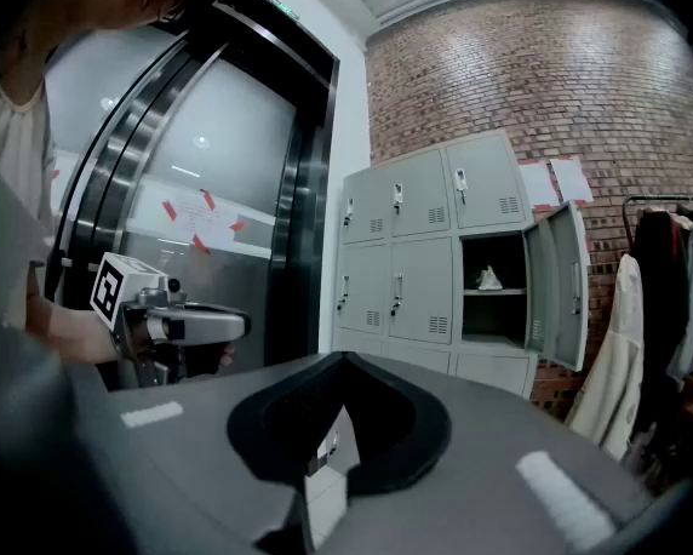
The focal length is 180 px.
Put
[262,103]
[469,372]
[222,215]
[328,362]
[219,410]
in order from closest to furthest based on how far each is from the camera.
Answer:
1. [219,410]
2. [328,362]
3. [469,372]
4. [222,215]
5. [262,103]

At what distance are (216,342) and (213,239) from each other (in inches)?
29.49

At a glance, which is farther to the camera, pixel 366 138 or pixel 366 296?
pixel 366 138

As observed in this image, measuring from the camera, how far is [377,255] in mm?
859

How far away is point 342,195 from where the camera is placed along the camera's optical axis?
3.401 feet

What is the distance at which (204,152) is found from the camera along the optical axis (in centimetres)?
62.5

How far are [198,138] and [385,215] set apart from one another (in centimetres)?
100.4

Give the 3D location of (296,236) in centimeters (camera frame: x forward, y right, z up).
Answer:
(97.0, -27.8, 22.1)

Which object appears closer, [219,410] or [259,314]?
[219,410]

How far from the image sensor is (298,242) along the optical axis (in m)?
0.95

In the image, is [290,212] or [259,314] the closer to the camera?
[259,314]

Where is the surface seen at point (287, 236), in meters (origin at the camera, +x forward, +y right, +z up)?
(1.011, -0.340, 0.232)

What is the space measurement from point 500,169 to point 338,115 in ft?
3.91

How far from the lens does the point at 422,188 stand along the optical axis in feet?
2.43

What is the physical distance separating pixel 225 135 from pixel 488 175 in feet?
4.15

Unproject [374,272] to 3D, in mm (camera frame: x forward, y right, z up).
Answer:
(859, 135, 25)

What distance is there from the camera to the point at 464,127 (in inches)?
36.93

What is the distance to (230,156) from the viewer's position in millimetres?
732

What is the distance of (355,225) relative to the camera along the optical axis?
0.95 meters

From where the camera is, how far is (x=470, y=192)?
2.002 feet

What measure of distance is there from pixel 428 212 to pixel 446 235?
0.13m

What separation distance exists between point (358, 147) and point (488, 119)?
3.397 feet

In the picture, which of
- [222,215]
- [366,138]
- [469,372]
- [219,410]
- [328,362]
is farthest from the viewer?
[366,138]
